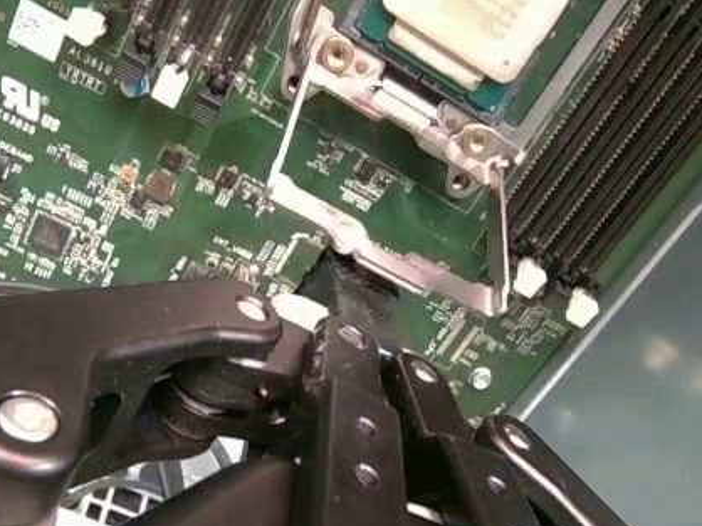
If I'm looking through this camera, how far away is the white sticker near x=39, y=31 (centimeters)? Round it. approximately 17 cm
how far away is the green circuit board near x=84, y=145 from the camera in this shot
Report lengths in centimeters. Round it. approximately 19 cm
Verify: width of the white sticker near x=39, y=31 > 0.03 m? no
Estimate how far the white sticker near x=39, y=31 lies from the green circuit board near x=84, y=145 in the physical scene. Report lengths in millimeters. approximately 31 mm
